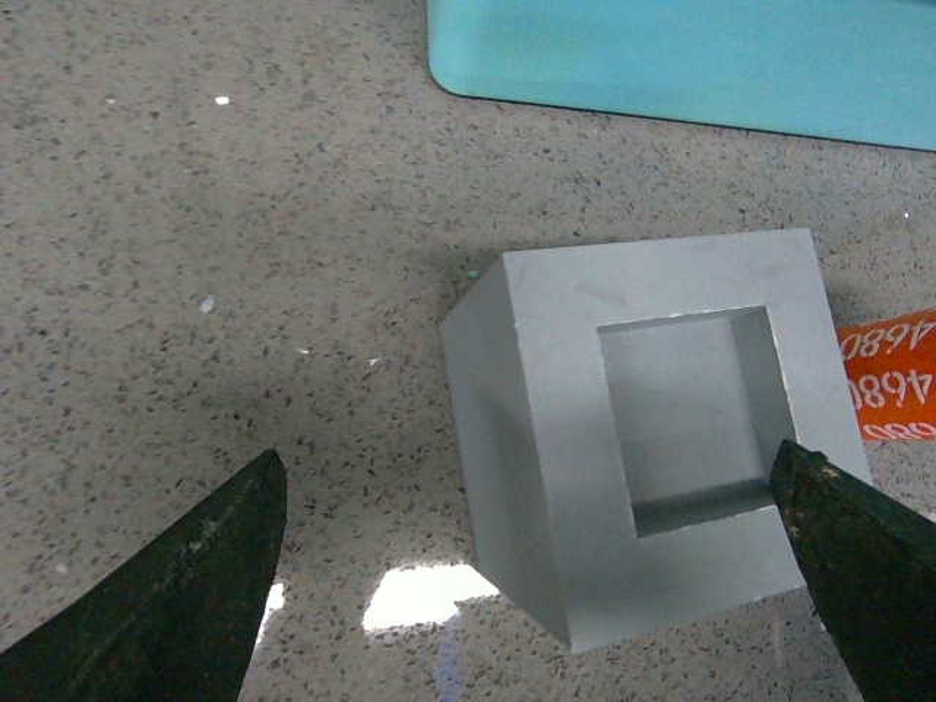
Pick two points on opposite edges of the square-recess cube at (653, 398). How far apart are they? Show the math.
True span ≈ 8.8 cm
Edge pixels: (629, 244), (690, 621)
Apparent span = √((690 − 629)² + (621 − 244)²) = 382 px
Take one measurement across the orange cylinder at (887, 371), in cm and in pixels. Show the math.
True span ≈ 4.3 cm
Edge pixels: (886, 320), (889, 439)
Apparent span = √((889 − 886)² + (439 − 320)²) = 119 px
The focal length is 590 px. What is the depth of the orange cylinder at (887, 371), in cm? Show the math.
Depth = focal length × true span ÷ apparent span = 590 × 4.3 ÷ 119 = 21.3 cm
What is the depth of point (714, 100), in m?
0.228
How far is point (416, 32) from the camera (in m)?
0.229
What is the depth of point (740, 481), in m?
0.154
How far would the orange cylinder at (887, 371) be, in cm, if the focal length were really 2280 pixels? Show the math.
Depth = focal length × true span ÷ apparent span = 2280 × 4.3 ÷ 119 = 82.4 cm
